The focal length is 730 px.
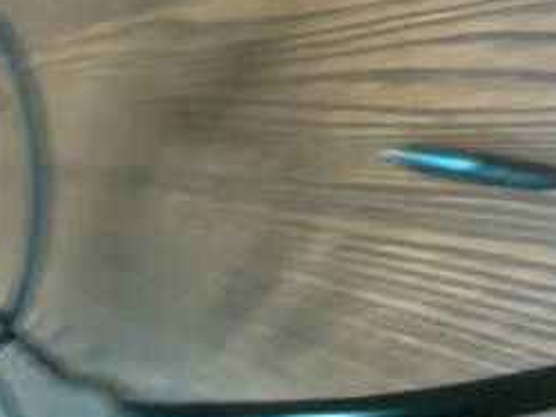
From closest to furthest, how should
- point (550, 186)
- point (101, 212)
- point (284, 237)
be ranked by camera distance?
1. point (550, 186)
2. point (284, 237)
3. point (101, 212)

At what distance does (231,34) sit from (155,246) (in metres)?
0.102

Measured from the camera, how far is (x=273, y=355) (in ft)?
0.862

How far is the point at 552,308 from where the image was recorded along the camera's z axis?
0.187 meters

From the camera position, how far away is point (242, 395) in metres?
0.276

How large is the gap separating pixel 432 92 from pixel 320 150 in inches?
1.79

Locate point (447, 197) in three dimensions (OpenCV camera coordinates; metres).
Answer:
(0.045, -0.003, 0.209)

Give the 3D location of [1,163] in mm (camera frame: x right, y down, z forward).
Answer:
(-192, -31, 478)

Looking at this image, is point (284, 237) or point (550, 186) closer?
point (550, 186)

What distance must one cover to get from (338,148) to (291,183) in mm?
24

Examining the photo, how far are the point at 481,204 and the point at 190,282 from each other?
13.8 cm

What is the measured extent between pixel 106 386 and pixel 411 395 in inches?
7.88

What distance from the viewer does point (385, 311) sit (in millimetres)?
225

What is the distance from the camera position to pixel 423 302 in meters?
0.215

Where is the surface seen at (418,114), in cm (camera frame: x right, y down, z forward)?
(3.9, -2.7, 21.6)

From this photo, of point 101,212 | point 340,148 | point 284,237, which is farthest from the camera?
point 101,212

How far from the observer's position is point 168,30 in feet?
1.040

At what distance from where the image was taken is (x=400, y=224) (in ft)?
0.725

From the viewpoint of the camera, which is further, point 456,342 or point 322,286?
point 322,286

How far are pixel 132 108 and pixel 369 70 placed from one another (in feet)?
0.477

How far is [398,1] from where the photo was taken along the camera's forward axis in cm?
22.2

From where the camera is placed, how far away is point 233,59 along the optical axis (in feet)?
0.924
